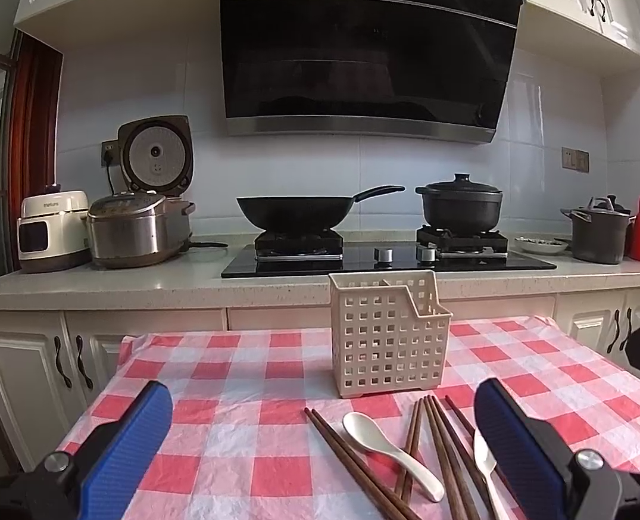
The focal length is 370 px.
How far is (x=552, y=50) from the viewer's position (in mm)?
1113

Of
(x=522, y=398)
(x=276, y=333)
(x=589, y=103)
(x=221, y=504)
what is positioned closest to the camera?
(x=221, y=504)

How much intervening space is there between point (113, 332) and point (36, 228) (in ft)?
1.47

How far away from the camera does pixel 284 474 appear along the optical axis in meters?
0.30

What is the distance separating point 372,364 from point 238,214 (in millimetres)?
896

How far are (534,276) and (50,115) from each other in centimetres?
164.5

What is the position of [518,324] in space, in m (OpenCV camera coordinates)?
(0.412, 0.130, 0.675)

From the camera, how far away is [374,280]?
1.630ft

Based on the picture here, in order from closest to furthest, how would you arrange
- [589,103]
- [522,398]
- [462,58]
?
1. [522,398]
2. [462,58]
3. [589,103]

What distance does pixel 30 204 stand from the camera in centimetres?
78.8

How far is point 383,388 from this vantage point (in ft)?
1.46

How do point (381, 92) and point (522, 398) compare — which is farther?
point (381, 92)

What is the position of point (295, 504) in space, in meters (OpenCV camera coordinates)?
(-0.022, 0.208, 0.265)

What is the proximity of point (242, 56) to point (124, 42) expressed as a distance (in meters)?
0.58

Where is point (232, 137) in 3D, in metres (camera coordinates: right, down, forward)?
(-0.293, -0.415, 1.169)

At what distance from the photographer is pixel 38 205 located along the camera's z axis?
0.79 meters

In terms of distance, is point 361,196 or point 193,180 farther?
point 193,180

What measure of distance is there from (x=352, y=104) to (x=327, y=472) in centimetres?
101.7

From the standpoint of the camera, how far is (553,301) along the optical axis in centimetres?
73.3

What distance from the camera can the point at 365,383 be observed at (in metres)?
0.44

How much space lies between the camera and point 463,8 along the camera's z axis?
848 millimetres

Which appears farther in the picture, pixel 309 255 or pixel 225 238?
pixel 225 238

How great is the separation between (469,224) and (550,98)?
0.90 m
